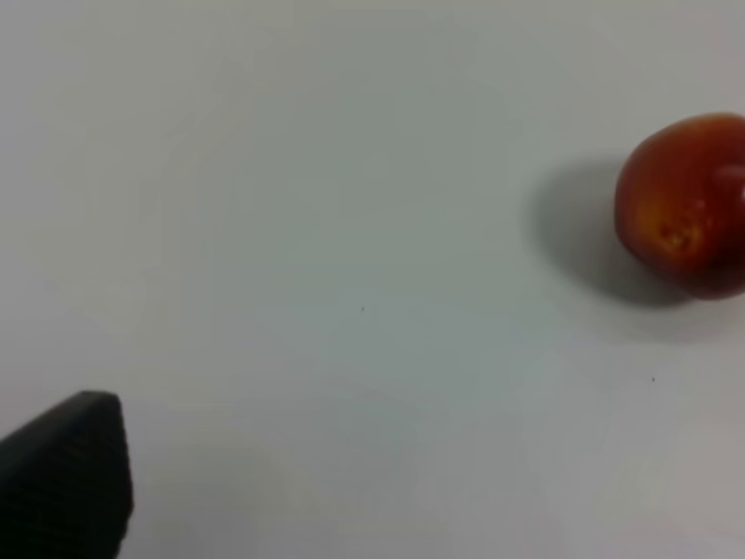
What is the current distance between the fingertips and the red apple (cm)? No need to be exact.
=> 22 centimetres
